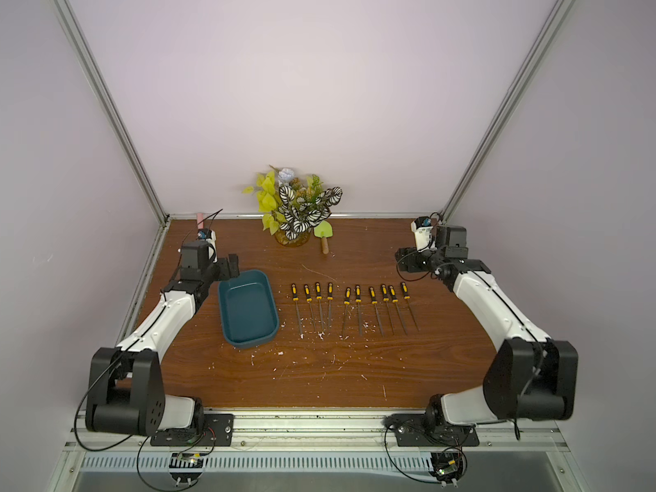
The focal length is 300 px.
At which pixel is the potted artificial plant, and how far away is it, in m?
(290, 207), 0.901 m
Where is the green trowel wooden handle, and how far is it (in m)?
(324, 231), 1.193 m
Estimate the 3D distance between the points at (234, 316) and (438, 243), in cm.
63.1
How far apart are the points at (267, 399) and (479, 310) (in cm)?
56.3
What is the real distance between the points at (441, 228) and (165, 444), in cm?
85.0
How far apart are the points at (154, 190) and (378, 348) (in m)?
0.998
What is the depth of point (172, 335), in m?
0.543
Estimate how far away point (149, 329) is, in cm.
50.1
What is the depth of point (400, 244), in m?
1.157
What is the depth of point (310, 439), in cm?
74.0
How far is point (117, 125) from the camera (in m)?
0.934
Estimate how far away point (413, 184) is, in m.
1.153
